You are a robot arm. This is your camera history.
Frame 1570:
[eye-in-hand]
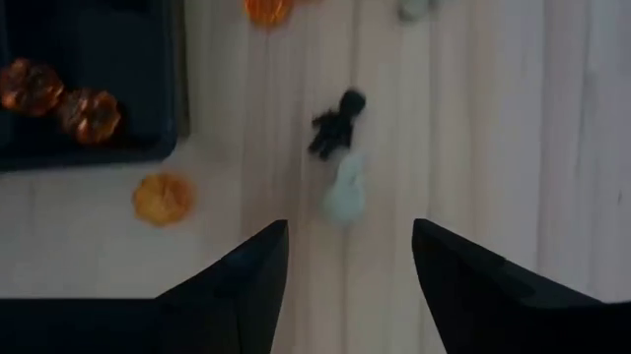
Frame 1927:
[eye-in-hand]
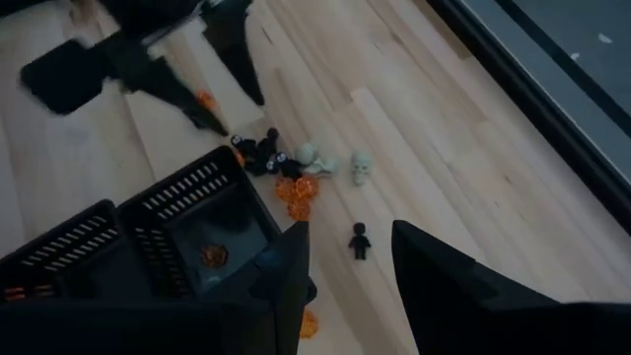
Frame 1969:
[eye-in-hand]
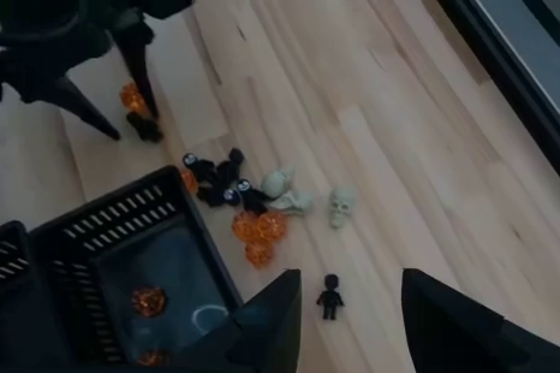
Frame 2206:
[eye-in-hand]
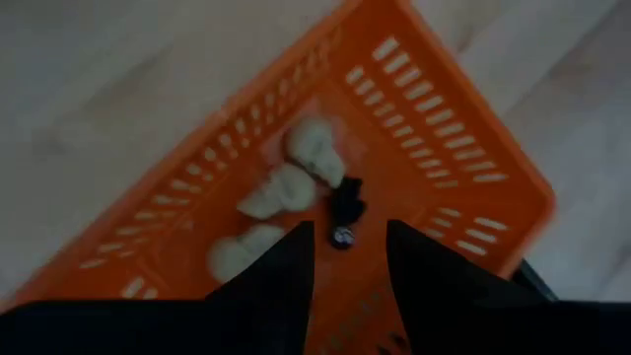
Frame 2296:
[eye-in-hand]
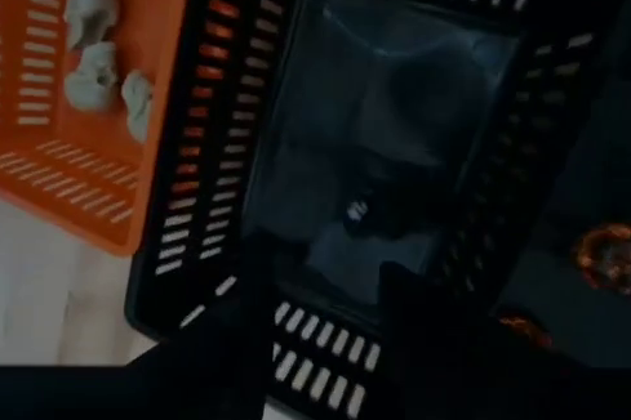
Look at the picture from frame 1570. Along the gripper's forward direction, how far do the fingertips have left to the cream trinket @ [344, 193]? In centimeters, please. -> The forward distance from the fingertips along the gripper's axis to the cream trinket @ [344, 193] is 4.7 centimetres.
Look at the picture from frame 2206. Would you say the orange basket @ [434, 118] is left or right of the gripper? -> Compared with the jaws, the orange basket @ [434, 118] is off to the right.
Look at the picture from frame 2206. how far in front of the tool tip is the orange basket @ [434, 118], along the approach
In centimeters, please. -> The approach depth from the fingertips to the orange basket @ [434, 118] is about 3.9 centimetres.
